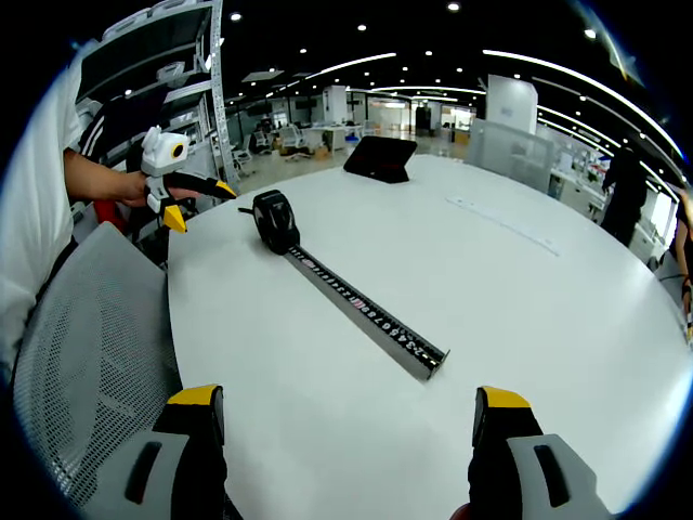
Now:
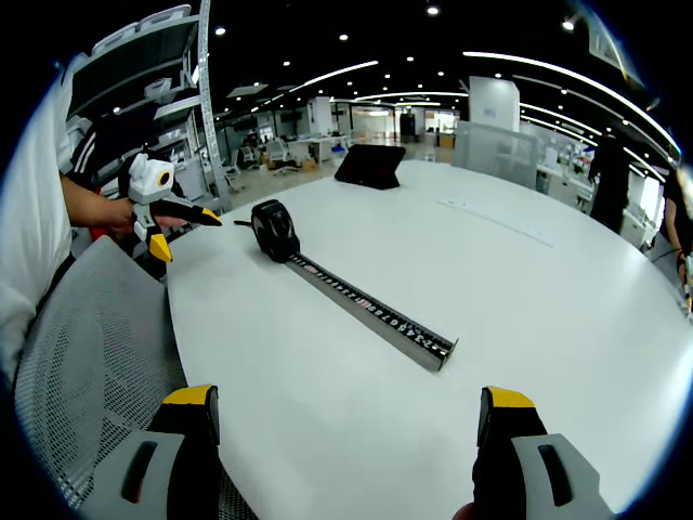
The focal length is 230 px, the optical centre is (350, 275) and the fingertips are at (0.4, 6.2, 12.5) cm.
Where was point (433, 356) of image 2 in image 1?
[423, 366]
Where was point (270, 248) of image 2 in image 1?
[269, 239]
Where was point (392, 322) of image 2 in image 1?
[384, 325]
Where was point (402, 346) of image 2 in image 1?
[393, 351]
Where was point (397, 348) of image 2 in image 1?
[388, 353]
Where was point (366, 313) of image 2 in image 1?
[359, 314]
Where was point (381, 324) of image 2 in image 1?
[373, 327]
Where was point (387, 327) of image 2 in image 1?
[379, 331]
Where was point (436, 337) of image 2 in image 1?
[427, 346]
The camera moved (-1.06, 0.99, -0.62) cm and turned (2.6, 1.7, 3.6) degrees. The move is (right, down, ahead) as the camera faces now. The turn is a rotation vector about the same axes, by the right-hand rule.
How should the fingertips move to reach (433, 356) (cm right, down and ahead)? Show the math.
Same point in image 1: (423, 366)
Lens distortion: small
With the camera's turn undone = (423, 366) rotated by (-2.6, -1.7, -3.6) degrees = (423, 373)
Parallax in y = 373 - 356 = 17 px
Pixels from centre = 373 - 275 = 98 px
Depth = (focal length * move down - pixels from centre * move ahead) / parallax = (230 * 0.99 - 98 * (-0.62)) / 17 = (227.7 - (-60.76)) / 17 = 288.46 / 17 = 17.0 cm
Right of the camera ≈ 6.8 cm
Down from the camera ≈ 6.7 cm
Offset = (right, down, depth) - fingertips = (6.8, 6.7, 17.0) - (0.4, 6.2, 12.5) = (6.4, 0.5, 4.5) cm
If I closed now, would that point be between the fingertips? no
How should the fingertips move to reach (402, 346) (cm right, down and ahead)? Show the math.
Same point in image 1: (393, 351)
Lens distortion: small
With the camera's turn undone = (393, 351) rotated by (-2.6, -1.7, -3.6) degrees = (392, 360)
Parallax in y = 360 - 346 = 14 px
Pixels from centre = 360 - 275 = 85 px
Depth = (focal length * move down - pixels from centre * move ahead) / parallax = (230 * 0.99 - 85 * (-0.62)) / 14 = (227.7 - (-52.7)) / 14 = 280.4 / 14 = 20.0 cm
Right of the camera ≈ 4.8 cm
Down from the camera ≈ 6.5 cm
Offset = (right, down, depth) - fingertips = (4.8, 6.5, 20.0) - (0.4, 6.2, 12.5) = (4.4, 0.3, 7.5) cm
If I closed now, would that point be between the fingertips? no
